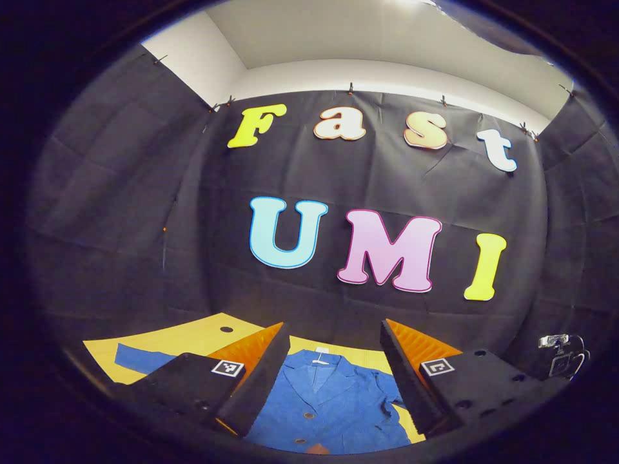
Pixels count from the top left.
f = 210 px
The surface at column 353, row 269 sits 74 cm from the camera.
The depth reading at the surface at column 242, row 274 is 89 cm.
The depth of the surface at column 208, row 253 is 96 cm.
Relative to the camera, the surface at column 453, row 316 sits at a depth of 60 cm.
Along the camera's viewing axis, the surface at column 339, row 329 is 74 cm out.
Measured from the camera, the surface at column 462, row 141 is 64 cm away.
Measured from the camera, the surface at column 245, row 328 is 81 cm away.
